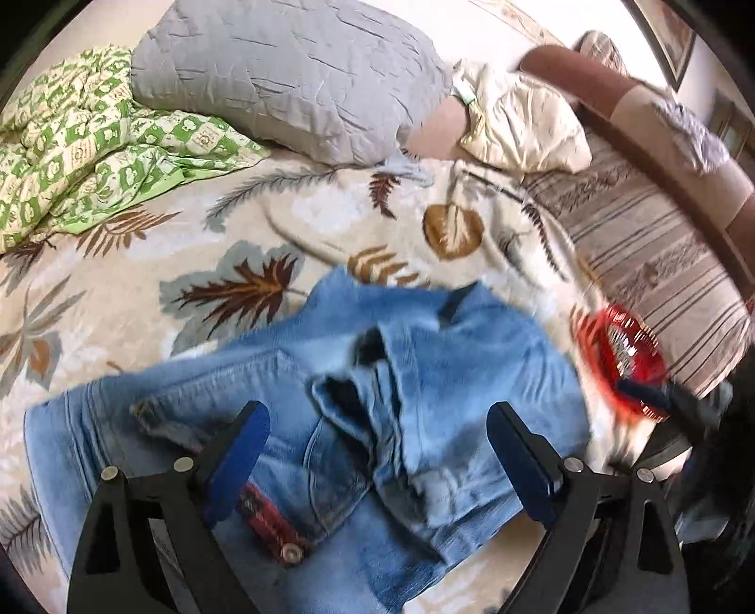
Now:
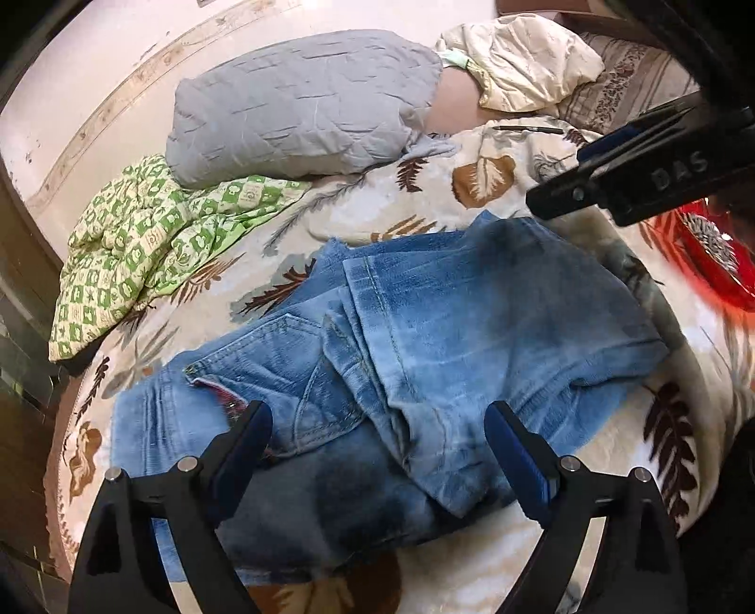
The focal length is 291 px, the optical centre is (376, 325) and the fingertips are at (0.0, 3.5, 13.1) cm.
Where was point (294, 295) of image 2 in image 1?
[280, 323]
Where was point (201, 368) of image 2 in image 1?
[158, 408]
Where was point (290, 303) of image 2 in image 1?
[279, 336]
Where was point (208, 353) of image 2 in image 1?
[168, 387]
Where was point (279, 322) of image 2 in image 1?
[268, 363]
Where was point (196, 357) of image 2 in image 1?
[149, 389]
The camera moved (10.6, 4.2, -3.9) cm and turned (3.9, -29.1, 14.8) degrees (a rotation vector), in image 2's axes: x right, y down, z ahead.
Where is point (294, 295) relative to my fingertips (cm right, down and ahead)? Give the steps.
Match in image 1: (280, 323)
Lens distortion: small
Without the rotation = (280, 323) rotated by (-3.9, 29.1, -14.8) degrees = (435, 348)
Disparity in x = 435 - 294 = 141 px
Pixels from centre = 435 - 376 = 59 px
Depth = (focal length * move right - pixels from centre * move ahead) / disparity = (291 * 10.6 - 59 * (-3.9)) / 141 = (3084.6 - (-230.1)) / 141 = 3314.7 / 141 = 23.5 cm
Right of the camera: about -6.8 cm
Down from the camera: about -2.5 cm
From the fingertips = (right, down, depth) - fingertips = (-6.8, -2.5, 23.5) - (0.0, 3.5, 13.1) = (-6.8, -6.0, 10.4) cm
Between the fingers? no
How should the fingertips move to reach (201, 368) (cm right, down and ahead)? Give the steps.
Match in image 1: (158, 408)
Lens distortion: significant, but it mostly cancels in the depth
Without the rotation = (158, 408) rotated by (-3.9, 29.1, -14.8) degrees = (357, 440)
Disparity in x = 357 - 201 = 156 px
Pixels from centre = 357 - 376 = -19 px
Depth = (focal length * move right - pixels from centre * move ahead) / disparity = (291 * 10.6 - (-19) * (-3.9)) / 156 = (3084.6 - 74.1) / 156 = 3010.5 / 156 = 19.3 cm
Right of the camera: about -13.4 cm
Down from the camera: about 3.3 cm
From the fingertips = (right, down, depth) - fingertips = (-13.4, 3.3, 19.3) - (0.0, 3.5, 13.1) = (-13.4, -0.2, 6.2) cm
Between the fingers? no
